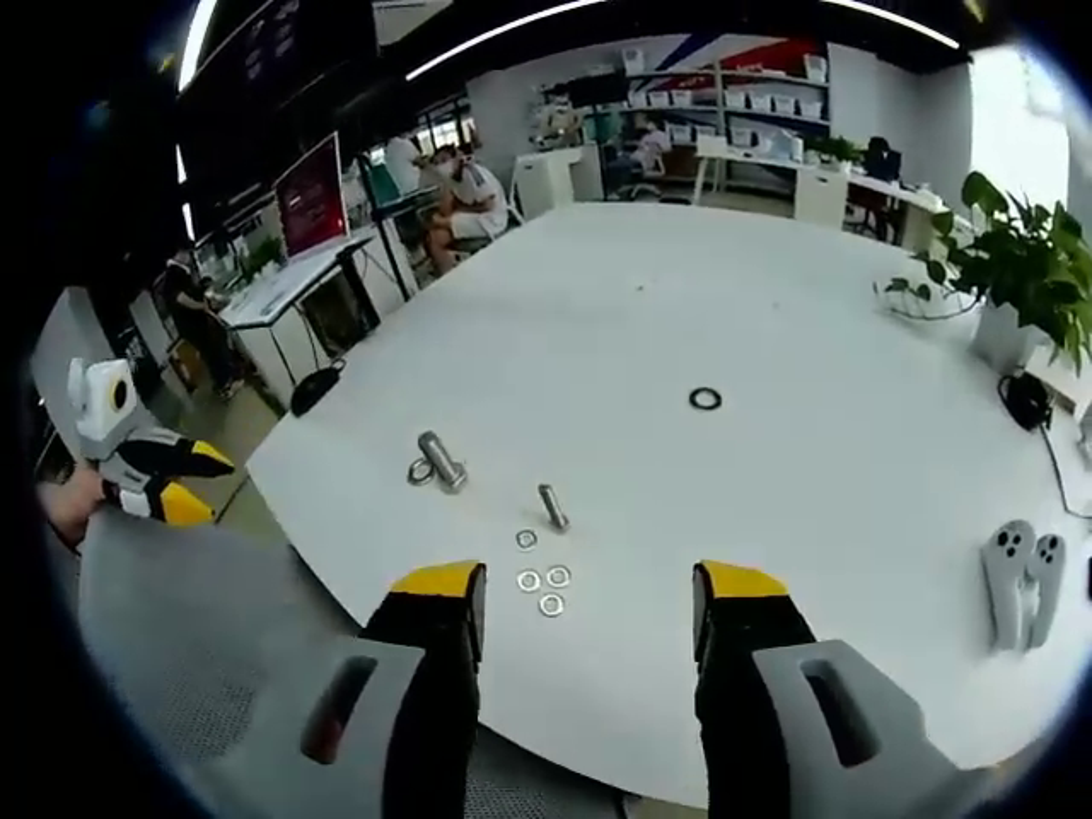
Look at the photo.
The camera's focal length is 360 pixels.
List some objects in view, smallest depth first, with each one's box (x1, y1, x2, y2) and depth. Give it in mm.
- small metal washer: [539, 594, 565, 618]; 249 mm
- small metal washer: [546, 565, 572, 589]; 266 mm
- small metal washer: [517, 570, 541, 592]; 267 mm
- small metal bolt: [537, 485, 570, 532]; 287 mm
- metal ring: [406, 457, 435, 486]; 366 mm
- white storage bin: [730, 126, 754, 148]; 3804 mm
- white storage bin: [667, 123, 694, 145]; 4218 mm

